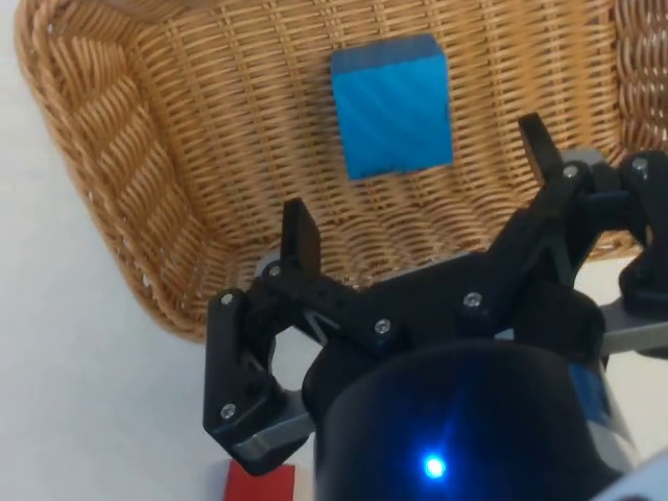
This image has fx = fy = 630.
Estimate the distance from the camera to the spot at (425, 126). (in cm) 28.6 centimeters
Depth estimate for the spot at (224, 116), please. (in cm) 33.5 centimeters
Depth reading at the spot at (262, 392)? (in cm) 15.2 centimeters
What's the 3D distance the spot at (224, 116) to the spot at (238, 229)? (in cm) 6.6 centimeters
camera to the spot at (511, 382) distance pls
(in cm) 11.3 centimeters
